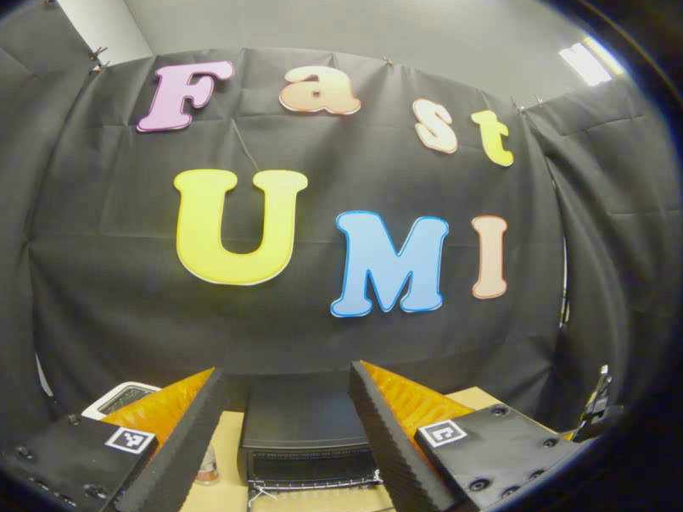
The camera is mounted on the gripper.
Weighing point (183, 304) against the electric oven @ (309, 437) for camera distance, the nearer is the electric oven @ (309, 437).
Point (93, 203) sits 50.3 centimetres from the camera.
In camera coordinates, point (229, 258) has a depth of 62.0 centimetres.
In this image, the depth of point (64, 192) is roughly 45.4 centimetres.
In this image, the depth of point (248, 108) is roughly 65.2 centimetres.
